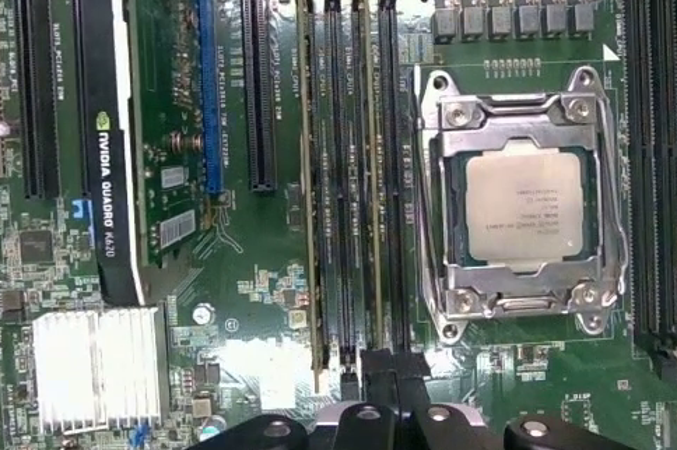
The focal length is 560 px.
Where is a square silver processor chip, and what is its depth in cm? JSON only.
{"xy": [523, 206], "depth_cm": 20.3}
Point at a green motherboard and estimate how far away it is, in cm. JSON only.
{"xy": [235, 310], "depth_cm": 20.9}
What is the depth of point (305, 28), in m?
0.204
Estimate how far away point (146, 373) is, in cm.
20.0
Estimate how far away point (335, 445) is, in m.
0.100
